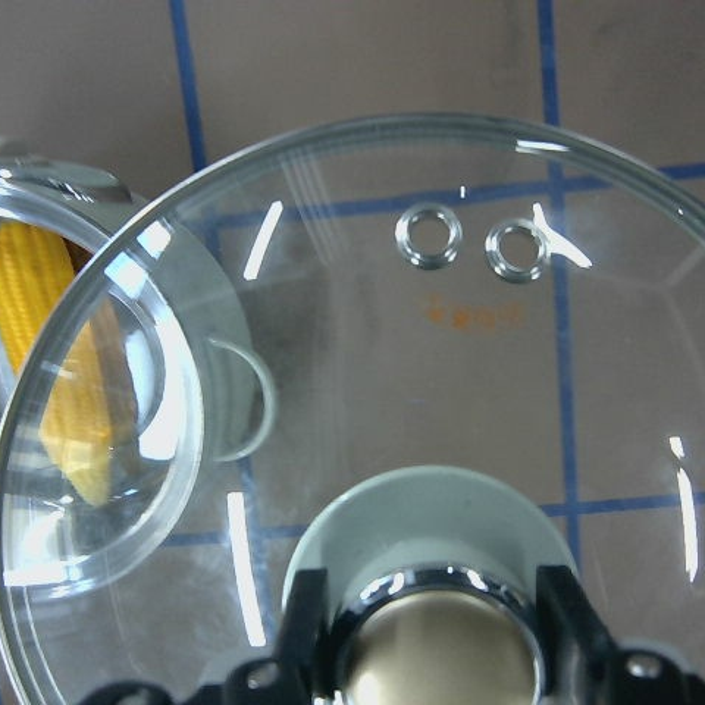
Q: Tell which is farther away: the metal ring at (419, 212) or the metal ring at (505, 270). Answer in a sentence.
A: The metal ring at (505, 270) is further away.
